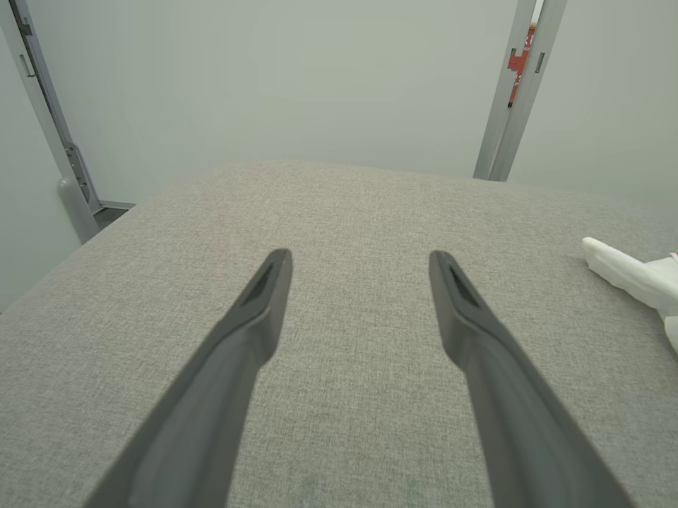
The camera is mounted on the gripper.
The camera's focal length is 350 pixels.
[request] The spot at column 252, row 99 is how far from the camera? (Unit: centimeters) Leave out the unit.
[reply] 72.2
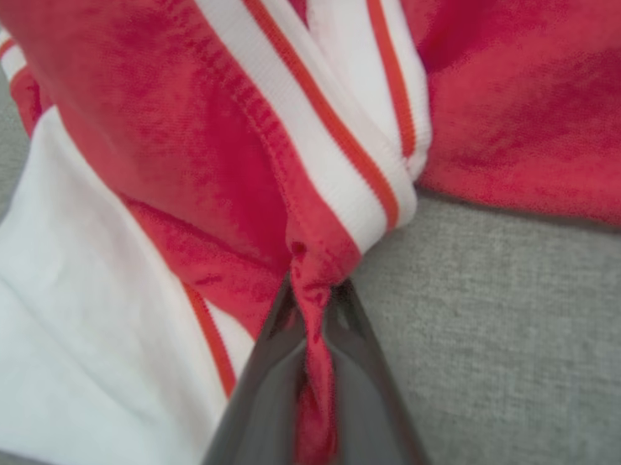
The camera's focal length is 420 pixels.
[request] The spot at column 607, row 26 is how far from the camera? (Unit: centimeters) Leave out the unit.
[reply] 8.0
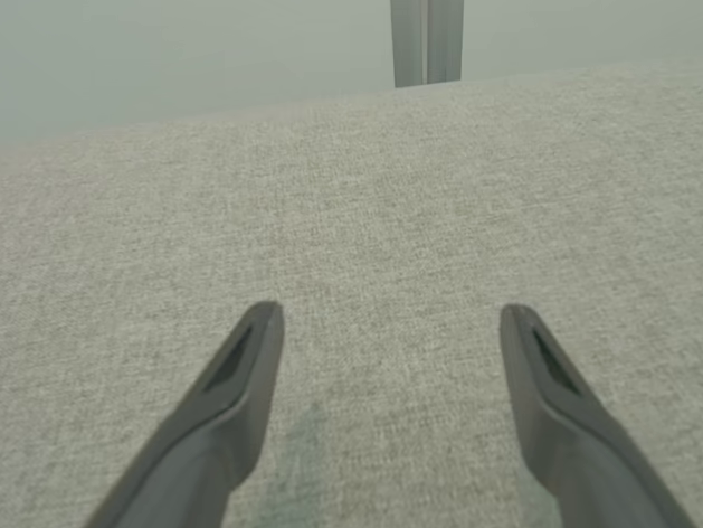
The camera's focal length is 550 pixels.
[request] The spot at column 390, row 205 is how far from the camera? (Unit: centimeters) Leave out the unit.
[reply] 18.2
